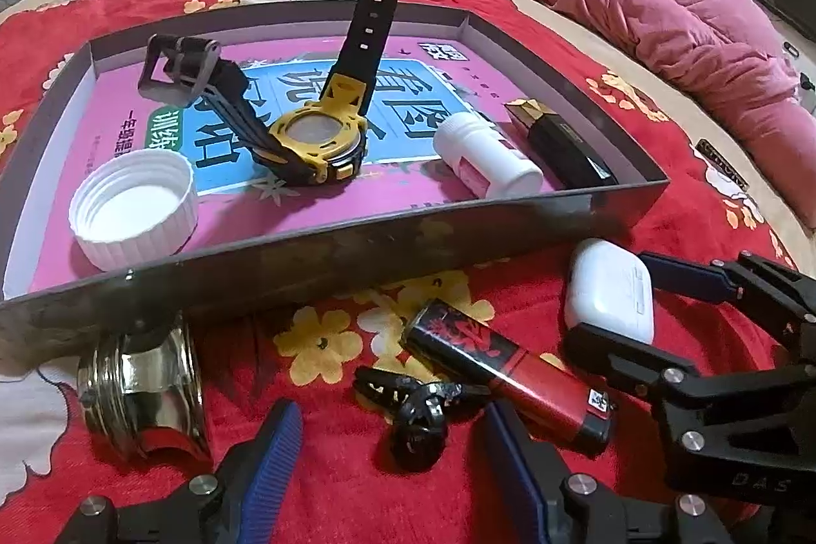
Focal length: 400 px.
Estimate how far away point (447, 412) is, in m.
0.114
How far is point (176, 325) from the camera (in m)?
0.088
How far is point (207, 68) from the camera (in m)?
0.064
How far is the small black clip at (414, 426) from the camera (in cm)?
11.6
